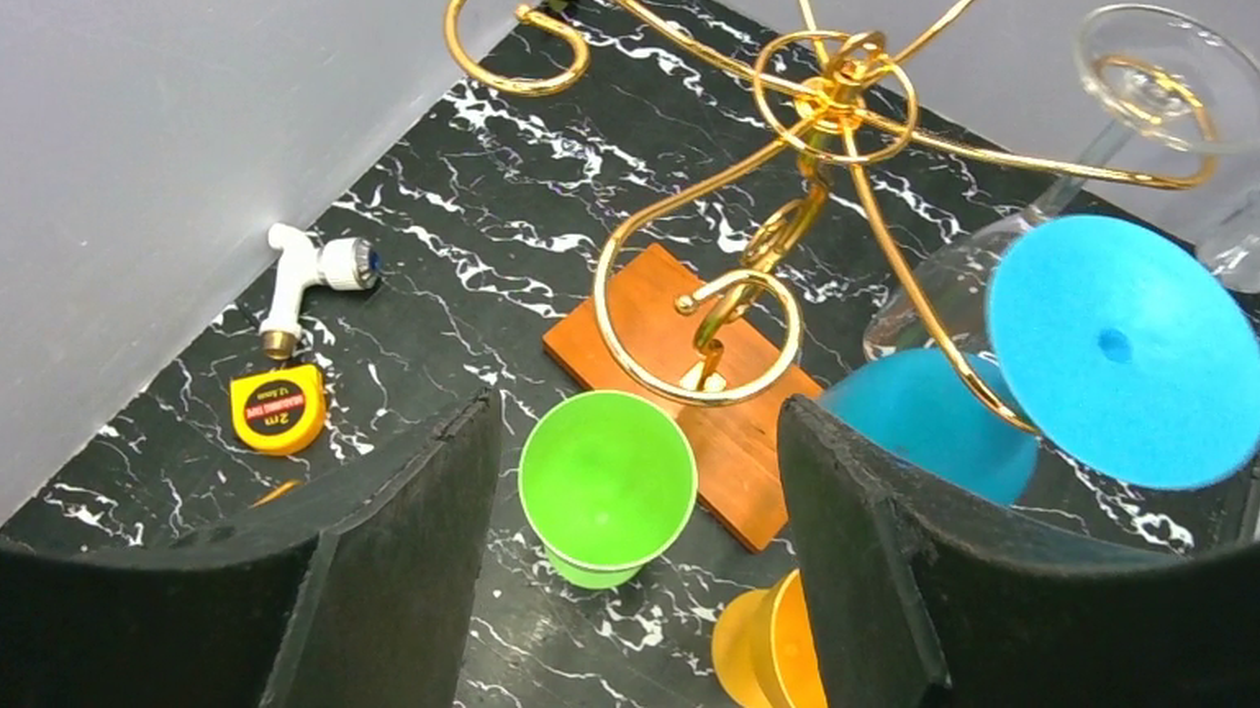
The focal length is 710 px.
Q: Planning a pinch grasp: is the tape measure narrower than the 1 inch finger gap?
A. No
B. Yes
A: A
